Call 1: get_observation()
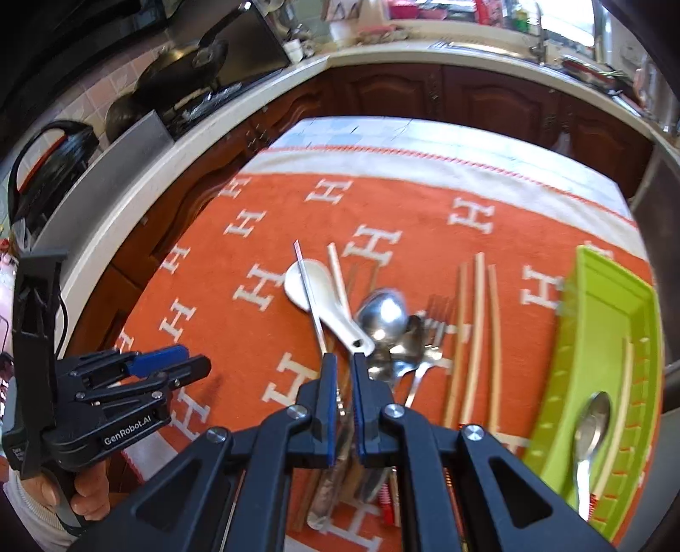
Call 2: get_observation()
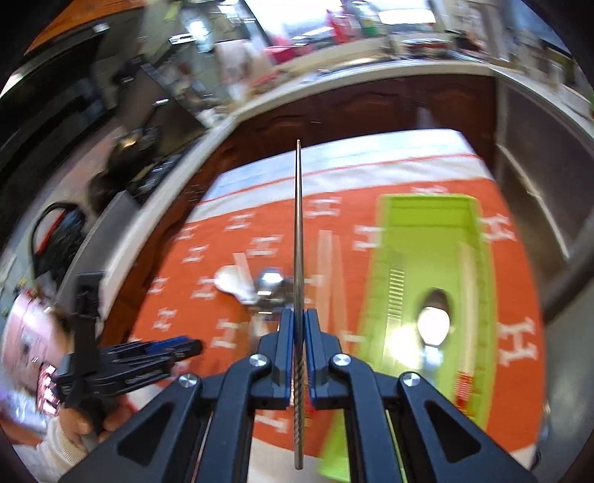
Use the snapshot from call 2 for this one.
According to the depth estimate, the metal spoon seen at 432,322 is 0.19 m from the camera.
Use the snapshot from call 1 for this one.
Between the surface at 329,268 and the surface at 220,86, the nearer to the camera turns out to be the surface at 329,268.
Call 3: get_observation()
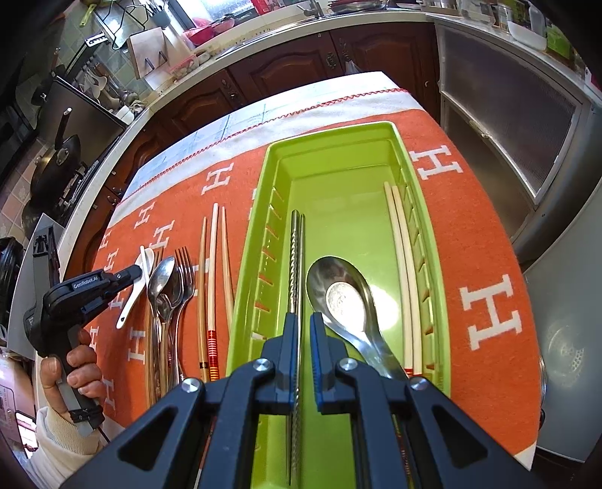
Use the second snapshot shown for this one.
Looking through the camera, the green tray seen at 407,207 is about 0.25 m away.
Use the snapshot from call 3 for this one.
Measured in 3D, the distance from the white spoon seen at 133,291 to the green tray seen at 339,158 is 0.28 m.
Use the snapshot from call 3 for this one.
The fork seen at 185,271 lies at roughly 0.23 m from the camera.
